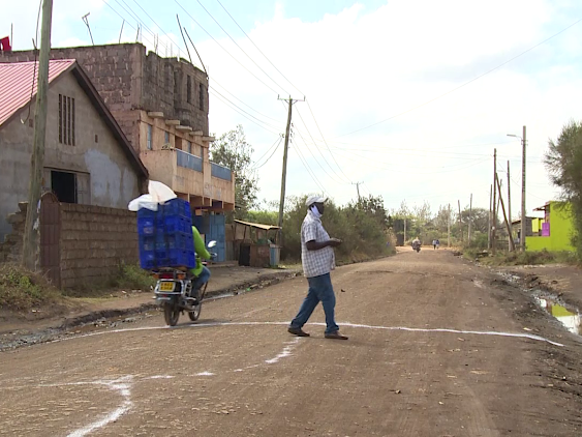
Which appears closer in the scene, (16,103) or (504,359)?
(504,359)

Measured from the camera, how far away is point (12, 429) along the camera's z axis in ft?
15.9

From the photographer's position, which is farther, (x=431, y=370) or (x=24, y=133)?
(x=24, y=133)

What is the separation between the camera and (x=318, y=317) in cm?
1203

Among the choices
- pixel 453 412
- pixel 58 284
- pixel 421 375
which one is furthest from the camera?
pixel 58 284

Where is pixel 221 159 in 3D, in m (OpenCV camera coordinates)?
(-6.17, -5.20, 60.67)

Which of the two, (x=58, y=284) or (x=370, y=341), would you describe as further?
(x=58, y=284)

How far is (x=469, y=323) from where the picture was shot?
1173cm

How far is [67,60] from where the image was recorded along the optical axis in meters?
23.1

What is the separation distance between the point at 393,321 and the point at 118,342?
460cm

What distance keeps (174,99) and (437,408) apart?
28.9 m

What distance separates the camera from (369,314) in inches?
496

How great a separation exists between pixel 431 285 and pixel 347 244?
30064 millimetres

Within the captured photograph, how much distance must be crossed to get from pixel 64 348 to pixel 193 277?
3015 millimetres

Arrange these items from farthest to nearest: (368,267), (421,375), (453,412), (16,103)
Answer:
(368,267) > (16,103) > (421,375) > (453,412)

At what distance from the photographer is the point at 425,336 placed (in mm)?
9916

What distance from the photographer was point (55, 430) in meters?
4.79

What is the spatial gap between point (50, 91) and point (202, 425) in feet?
62.7

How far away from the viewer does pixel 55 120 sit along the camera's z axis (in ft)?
72.8

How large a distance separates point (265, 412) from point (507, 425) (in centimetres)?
187

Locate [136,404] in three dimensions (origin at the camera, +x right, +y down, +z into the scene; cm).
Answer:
(-124, 150, 551)

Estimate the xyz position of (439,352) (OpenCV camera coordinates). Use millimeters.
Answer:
(1855, 1668, 8456)

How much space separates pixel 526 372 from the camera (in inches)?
296
